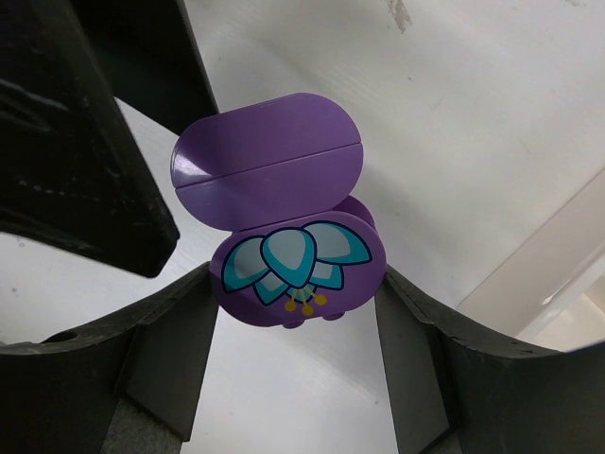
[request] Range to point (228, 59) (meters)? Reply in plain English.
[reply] Point (228, 59) has a depth from the camera of 0.267 meters.
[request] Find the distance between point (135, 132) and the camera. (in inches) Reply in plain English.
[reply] Looking through the camera, point (135, 132) is about 10.9 inches away.
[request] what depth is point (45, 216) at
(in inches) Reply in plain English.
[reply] The depth of point (45, 216) is 2.8 inches.
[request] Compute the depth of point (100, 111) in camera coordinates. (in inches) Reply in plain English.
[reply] Point (100, 111) appears at a camera distance of 2.6 inches.
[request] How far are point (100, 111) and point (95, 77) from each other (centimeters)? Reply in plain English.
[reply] A straight line from point (100, 111) to point (95, 77) would be 0.6 centimeters long.
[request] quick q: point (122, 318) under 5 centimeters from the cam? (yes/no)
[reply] No.
